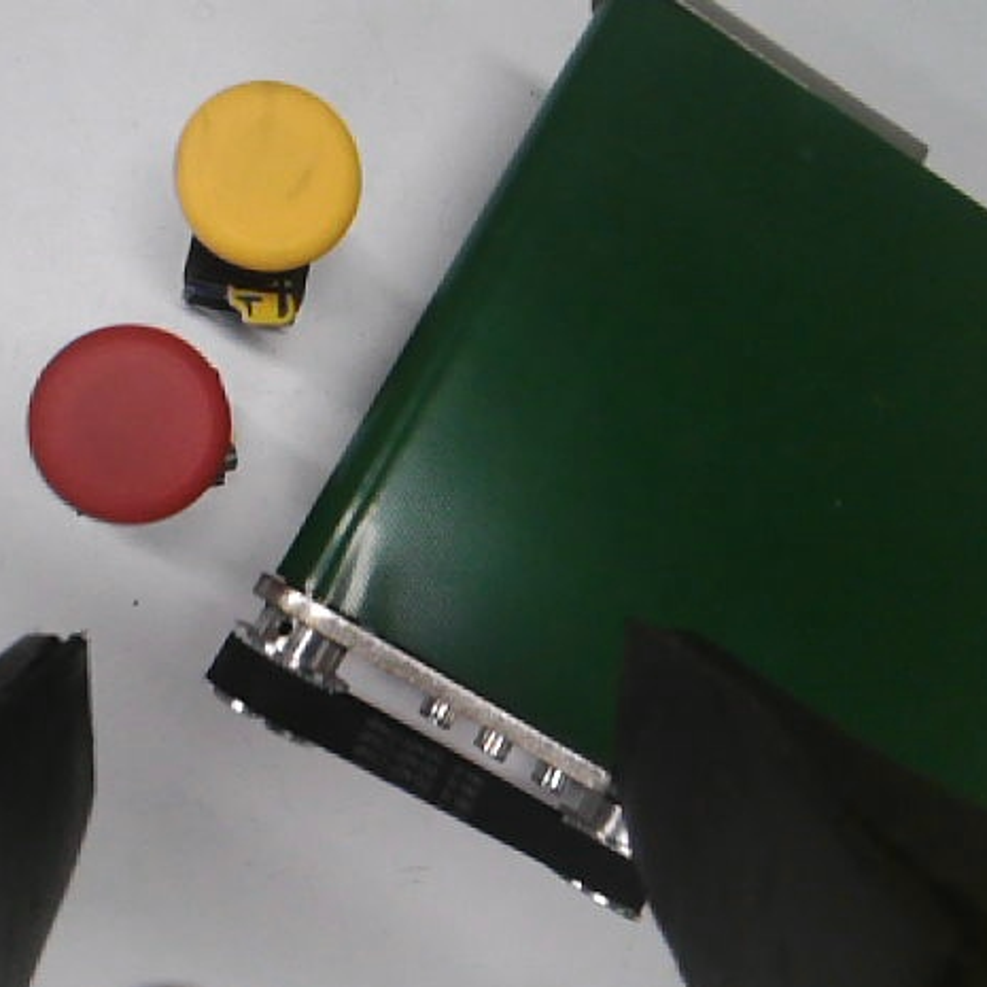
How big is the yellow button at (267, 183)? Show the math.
Physical size: about 3.9 cm
Edge pixels: (267, 81), (267, 270)
Size in the image = 270 - 81 = 189 px
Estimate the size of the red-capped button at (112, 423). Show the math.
Physical size: about 3.8 cm
Edge pixels: (28, 423), (230, 423)
Size in the image = 230 - 28 = 202 px
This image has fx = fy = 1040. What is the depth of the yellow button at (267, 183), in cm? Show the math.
Depth = focal length * physical size / size in the image = 1040 * 3.9 / 189 = 21.5 cm
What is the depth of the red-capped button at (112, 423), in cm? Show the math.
Depth = focal length * physical size / size in the image = 1040 * 3.8 / 202 = 19.6 cm
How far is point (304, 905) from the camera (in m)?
0.276
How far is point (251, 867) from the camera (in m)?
0.274
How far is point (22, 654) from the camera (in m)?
0.108
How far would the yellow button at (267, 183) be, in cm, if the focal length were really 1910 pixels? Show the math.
Depth = focal length * physical size / size in the image = 1910 * 3.9 / 189 = 39.4 cm
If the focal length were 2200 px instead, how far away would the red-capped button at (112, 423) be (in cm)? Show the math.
Depth = focal length * physical size / size in the image = 2200 * 3.8 / 202 = 41.4 cm
